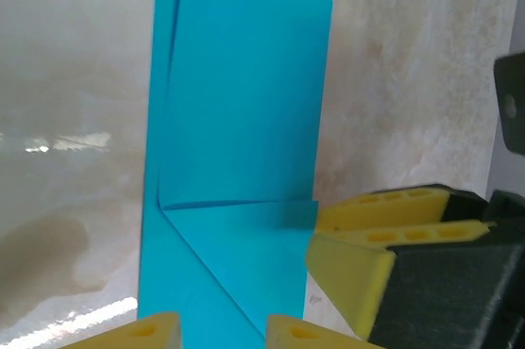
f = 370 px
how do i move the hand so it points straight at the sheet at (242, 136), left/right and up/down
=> right by 0.7 cm, up by 2.7 cm
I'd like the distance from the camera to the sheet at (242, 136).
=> 15.1 cm
